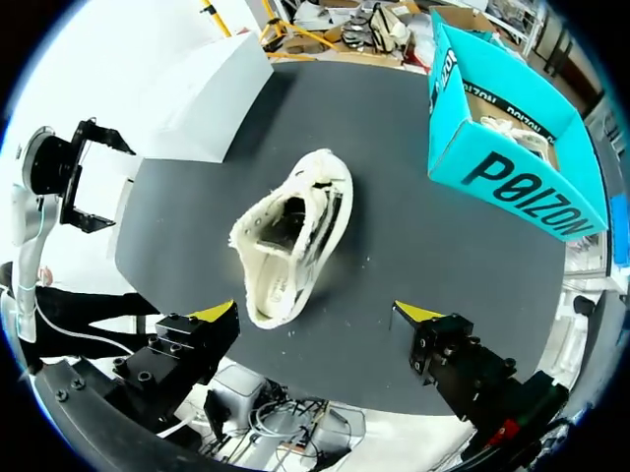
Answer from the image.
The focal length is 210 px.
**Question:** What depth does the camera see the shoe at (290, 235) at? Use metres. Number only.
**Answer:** 0.249

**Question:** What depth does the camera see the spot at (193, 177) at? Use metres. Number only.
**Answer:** 0.387

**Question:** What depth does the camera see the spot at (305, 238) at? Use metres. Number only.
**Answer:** 0.215

